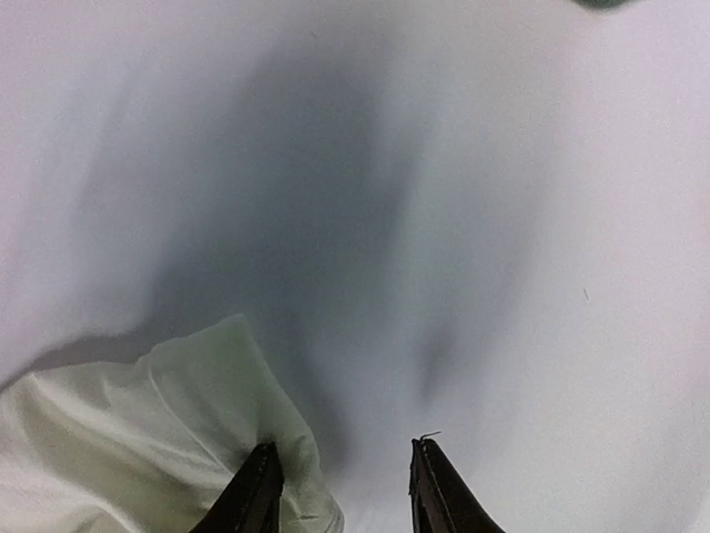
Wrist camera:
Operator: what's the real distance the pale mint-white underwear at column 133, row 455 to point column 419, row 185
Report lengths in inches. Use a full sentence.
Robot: The 3D distance between the pale mint-white underwear at column 133, row 455 and point column 419, row 185 comes to 4.4 inches.
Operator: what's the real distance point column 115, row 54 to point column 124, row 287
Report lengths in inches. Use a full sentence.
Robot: The 3D distance between point column 115, row 54 and point column 124, row 287 comes to 2.8 inches.
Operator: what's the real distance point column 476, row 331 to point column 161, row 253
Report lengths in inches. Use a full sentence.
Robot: The 3D distance between point column 476, row 331 and point column 161, row 253 comes to 3.7 inches.
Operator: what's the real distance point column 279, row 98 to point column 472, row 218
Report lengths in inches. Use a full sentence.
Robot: The 3D distance between point column 279, row 98 and point column 472, row 218 comes to 2.6 inches.
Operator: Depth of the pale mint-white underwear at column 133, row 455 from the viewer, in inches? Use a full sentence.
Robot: The z-distance from the camera to the pale mint-white underwear at column 133, row 455 is 3.3 inches.
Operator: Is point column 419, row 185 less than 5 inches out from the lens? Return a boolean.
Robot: True
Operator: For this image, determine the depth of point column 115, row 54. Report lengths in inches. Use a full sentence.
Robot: From the viewpoint of this photo, point column 115, row 54 is 3.5 inches away.
